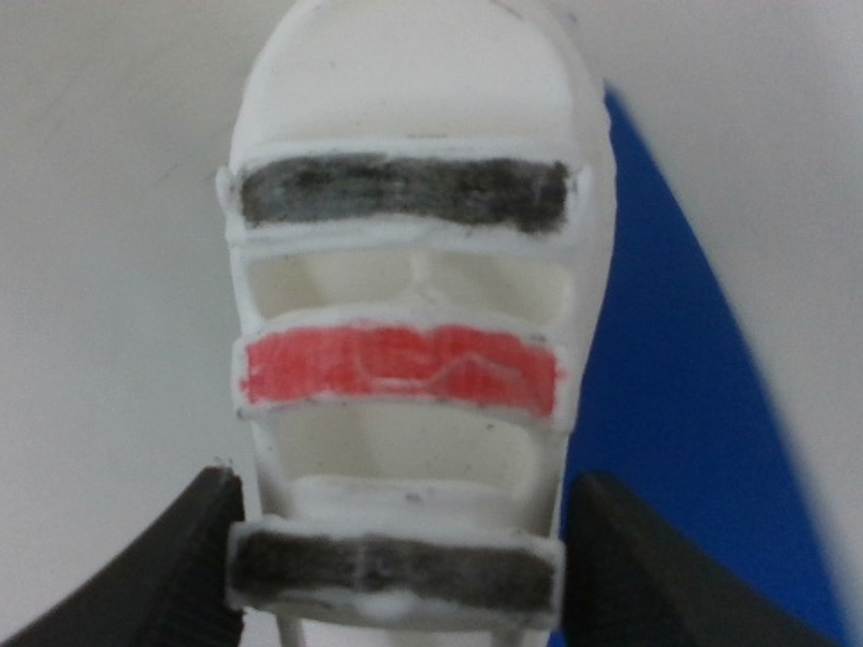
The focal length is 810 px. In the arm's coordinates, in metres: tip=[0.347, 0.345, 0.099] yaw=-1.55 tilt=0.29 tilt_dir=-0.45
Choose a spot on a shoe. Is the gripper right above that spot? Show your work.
Shoe: pixel (400, 324)
Going straight down, the gripper lands at: (394, 546)
Offset right in the picture ≈ -0.004 m
Offset up in the picture ≈ 0.034 m
Picture right, in the arm's axes = (cos(yaw), sin(yaw)) = (cos(-1.55), sin(-1.55)) = (0.021, -1.000)
Picture up, in the arm's axes = (-sin(yaw), cos(yaw)) = (1.000, 0.021)
Move = offset right × picture right + offset up × picture up = -0.004 × (0.021, -1.000) + 0.034 × (1.000, 0.021) = (0.034, 0.005) m
New position = tip + move = (0.347, 0.345) + (0.034, 0.005) = (0.381, 0.350) m
Distance to move = √(0.034² + 0.005²) = 0.034 m
Lined up (within 0.02 m)? 0.034 ≥ 0.02, so no
